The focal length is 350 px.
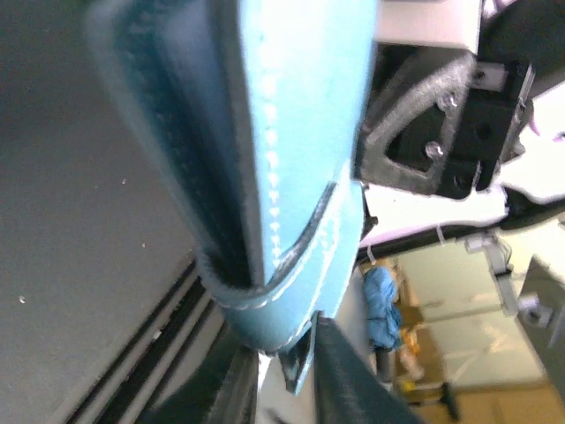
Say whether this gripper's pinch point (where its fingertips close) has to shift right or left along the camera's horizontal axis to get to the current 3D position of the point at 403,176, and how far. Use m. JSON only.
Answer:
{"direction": "right", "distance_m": 0.047}

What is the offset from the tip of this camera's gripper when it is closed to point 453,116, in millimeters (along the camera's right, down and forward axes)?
(72, -75, 51)

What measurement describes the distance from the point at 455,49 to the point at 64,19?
338 mm

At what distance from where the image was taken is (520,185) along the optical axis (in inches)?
14.98

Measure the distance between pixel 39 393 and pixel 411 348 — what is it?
164.16 inches

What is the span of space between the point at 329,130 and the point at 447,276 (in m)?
3.99

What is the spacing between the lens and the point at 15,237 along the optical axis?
223 mm

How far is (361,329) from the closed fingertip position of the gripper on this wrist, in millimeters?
707

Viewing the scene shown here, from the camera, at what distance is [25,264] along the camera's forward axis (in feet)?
0.73

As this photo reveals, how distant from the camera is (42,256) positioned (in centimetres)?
23.4

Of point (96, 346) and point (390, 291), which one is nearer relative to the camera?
point (96, 346)

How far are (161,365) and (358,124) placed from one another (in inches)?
10.47

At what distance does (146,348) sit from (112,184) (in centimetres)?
14.3

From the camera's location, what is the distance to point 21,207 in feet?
0.76

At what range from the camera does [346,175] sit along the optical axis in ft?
0.34

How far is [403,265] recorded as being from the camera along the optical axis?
378.6 centimetres

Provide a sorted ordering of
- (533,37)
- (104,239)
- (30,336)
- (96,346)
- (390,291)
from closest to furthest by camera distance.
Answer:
1. (533,37)
2. (30,336)
3. (96,346)
4. (104,239)
5. (390,291)

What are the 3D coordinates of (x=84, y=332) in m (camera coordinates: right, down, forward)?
(-0.141, 0.083, 0.242)

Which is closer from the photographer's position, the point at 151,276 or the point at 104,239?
the point at 104,239

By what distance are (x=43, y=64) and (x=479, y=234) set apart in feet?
2.57

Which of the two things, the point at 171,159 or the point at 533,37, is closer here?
the point at 171,159

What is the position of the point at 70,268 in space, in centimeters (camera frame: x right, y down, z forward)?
(-15.4, 3.8, 24.8)

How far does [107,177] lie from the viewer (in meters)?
0.30

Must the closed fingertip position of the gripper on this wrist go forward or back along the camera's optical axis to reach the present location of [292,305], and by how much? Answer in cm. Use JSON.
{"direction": "back", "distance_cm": 2.7}

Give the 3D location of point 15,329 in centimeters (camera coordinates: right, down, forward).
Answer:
(-16.3, 6.9, 20.8)

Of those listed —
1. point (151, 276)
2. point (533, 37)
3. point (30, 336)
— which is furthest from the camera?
point (151, 276)

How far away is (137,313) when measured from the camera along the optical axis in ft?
0.94
